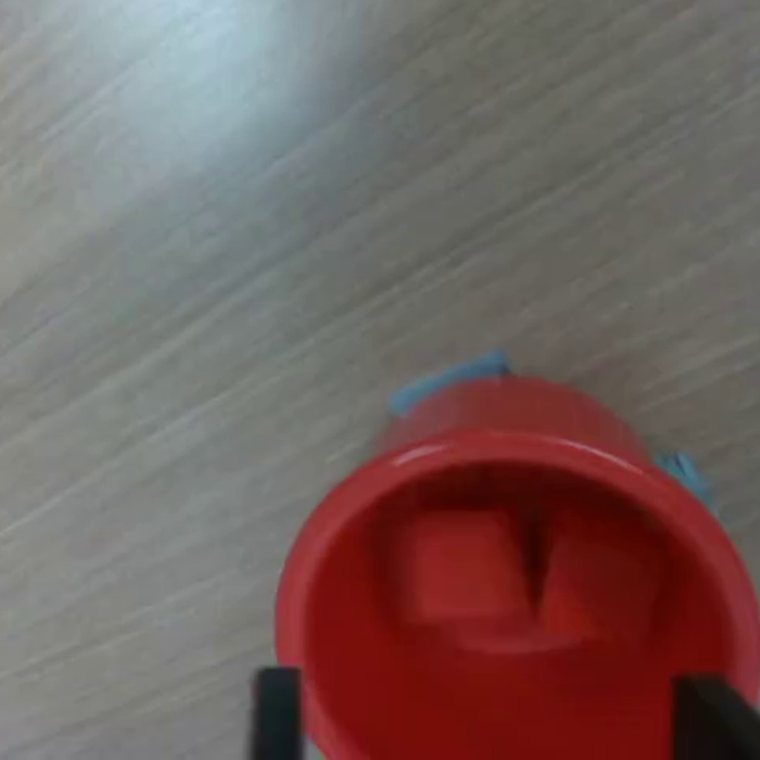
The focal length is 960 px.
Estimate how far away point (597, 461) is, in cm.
18.6
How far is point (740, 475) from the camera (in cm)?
25.1
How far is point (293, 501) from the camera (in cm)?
27.9
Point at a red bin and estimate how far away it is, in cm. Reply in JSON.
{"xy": [322, 635], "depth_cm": 21.4}
